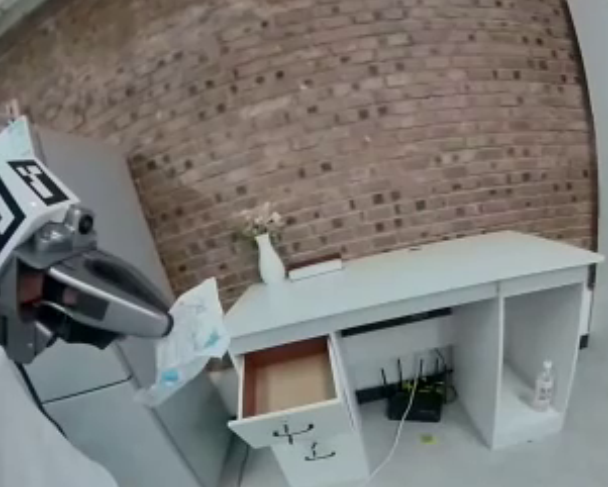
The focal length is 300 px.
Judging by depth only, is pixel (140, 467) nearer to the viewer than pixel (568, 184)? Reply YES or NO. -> YES
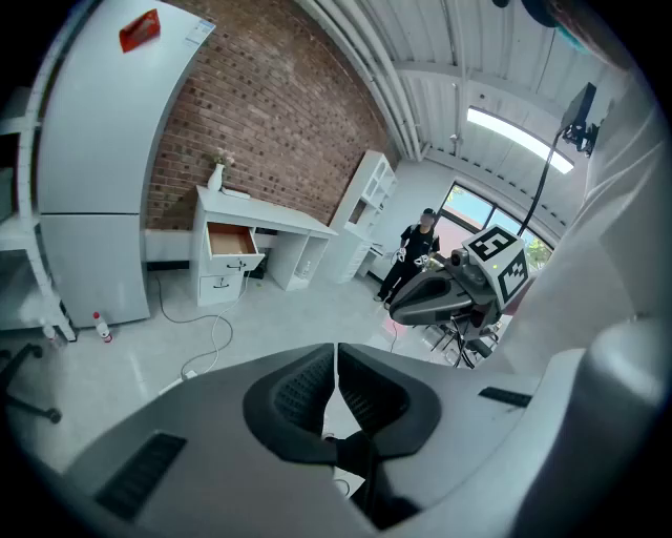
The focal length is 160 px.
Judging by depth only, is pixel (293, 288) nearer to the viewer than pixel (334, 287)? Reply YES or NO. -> YES
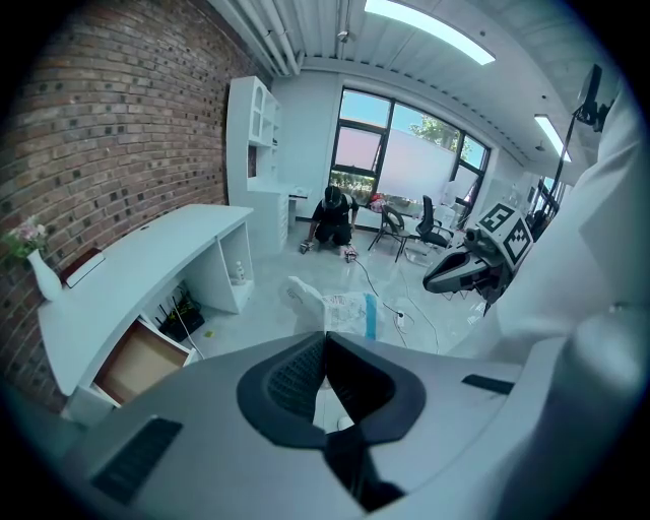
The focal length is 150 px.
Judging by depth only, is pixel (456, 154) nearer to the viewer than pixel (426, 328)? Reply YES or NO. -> NO
